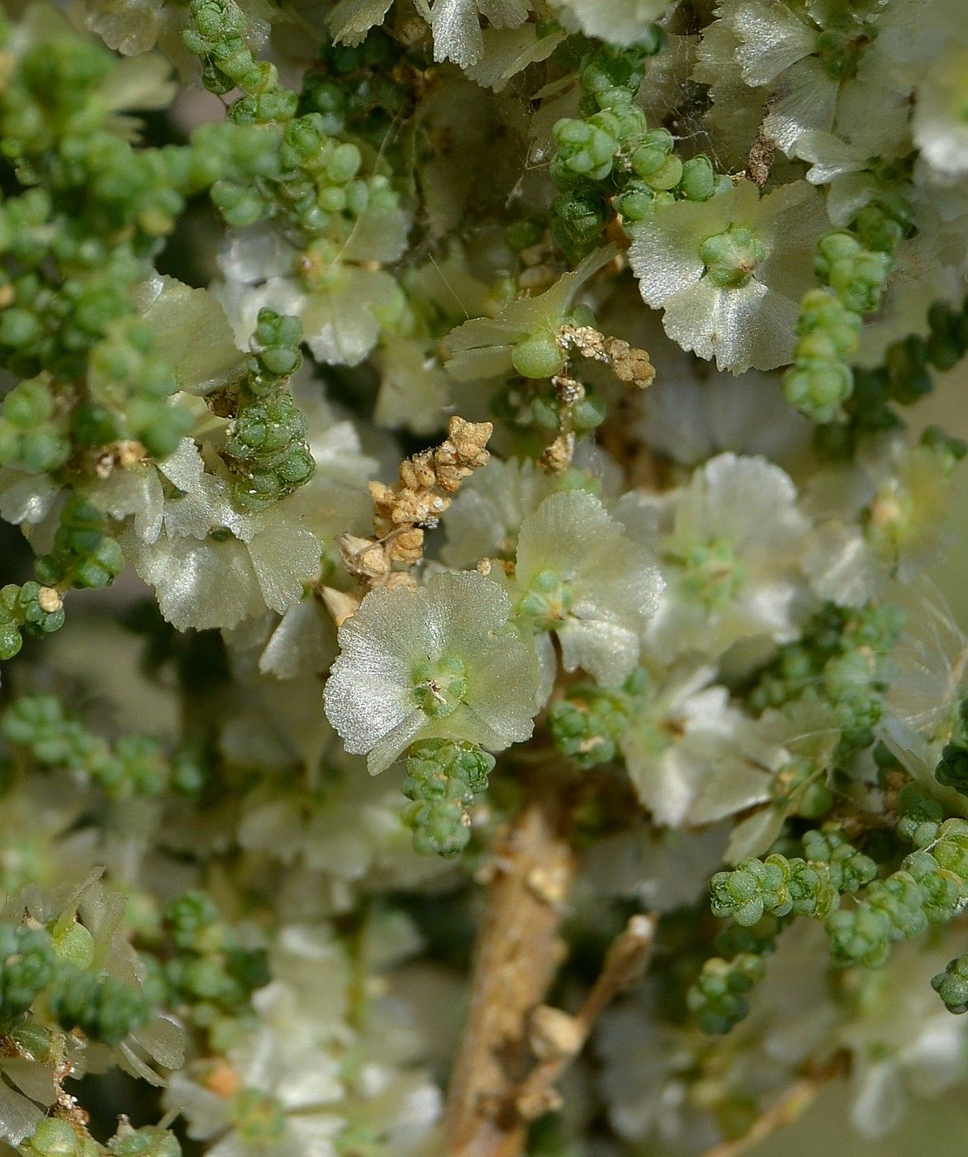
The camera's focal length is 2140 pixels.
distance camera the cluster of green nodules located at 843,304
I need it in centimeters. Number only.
7.6
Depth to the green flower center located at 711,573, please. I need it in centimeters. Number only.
9.0
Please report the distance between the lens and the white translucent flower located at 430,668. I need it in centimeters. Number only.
8.1
